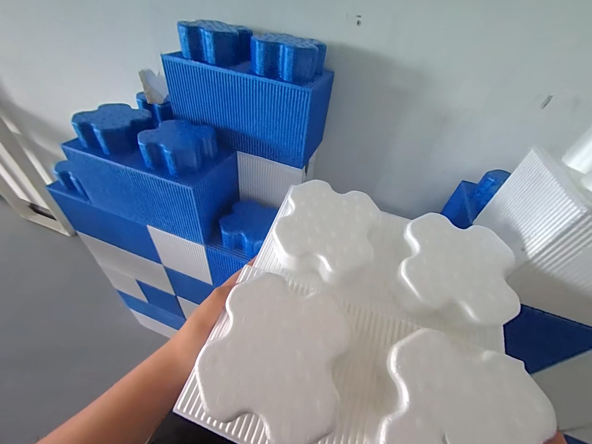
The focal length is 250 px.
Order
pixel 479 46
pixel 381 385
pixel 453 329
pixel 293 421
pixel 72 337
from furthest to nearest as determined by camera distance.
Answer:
pixel 72 337 > pixel 479 46 > pixel 453 329 > pixel 381 385 > pixel 293 421

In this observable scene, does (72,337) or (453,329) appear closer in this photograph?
(453,329)

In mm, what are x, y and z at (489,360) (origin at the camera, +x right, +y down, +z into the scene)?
(155, 111, 202)

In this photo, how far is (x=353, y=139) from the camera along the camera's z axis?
60.3 centimetres

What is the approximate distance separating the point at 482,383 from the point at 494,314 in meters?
0.08

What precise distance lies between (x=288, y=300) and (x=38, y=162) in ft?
5.18

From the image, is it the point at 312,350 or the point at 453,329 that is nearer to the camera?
the point at 312,350

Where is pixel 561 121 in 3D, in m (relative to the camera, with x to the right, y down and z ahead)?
(0.470, -0.178, 0.448)

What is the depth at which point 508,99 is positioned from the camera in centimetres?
47.1

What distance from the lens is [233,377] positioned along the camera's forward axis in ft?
0.65

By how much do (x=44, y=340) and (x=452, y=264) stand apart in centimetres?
190.3

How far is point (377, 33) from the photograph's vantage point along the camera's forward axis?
0.47 m

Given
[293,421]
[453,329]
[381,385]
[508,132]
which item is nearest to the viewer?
[293,421]

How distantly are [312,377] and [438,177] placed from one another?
21.10 inches

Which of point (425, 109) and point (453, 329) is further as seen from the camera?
point (425, 109)

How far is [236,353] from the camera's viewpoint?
0.679 ft

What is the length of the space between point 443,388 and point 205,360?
0.612ft

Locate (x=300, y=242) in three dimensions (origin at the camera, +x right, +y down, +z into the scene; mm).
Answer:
(5, 23, 286)

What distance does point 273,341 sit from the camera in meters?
0.21

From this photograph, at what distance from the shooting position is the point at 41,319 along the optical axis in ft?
4.38

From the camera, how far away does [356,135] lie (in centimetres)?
59.6

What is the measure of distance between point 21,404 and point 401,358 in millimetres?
1983

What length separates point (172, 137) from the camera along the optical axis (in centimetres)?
45.8
